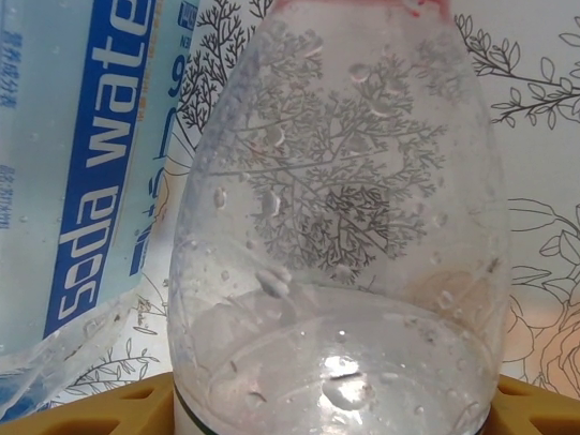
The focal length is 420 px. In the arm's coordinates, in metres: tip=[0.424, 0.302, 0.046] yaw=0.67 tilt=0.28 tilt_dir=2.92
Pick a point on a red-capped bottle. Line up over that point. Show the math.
Red-capped bottle: pixel (341, 229)
Spot straight below the gripper: (340, 334)
Error right in the image ~ 0.001 m
Error up in the image ~ 0.031 m
Image right, in the arm's axes = (cos(yaw), sin(yaw)) = (cos(0.67), sin(0.67)) = (0.784, 0.621)
Image up, in the arm's axes = (-sin(yaw), cos(yaw)) = (-0.621, 0.784)
Move = error right * image right + error up * image up = 0.001 * (0.784, 0.621) + 0.031 * (-0.621, 0.784) = (-0.018, 0.025) m
New position = tip + move = (0.424, 0.302) + (-0.018, 0.025) = (0.406, 0.327) m
Distance to move = sqrt((-0.018)**2 + 0.025**2) = 0.031 m
Lined up before moving (within 0.02 m)? 0.031 >= 0.02, so no
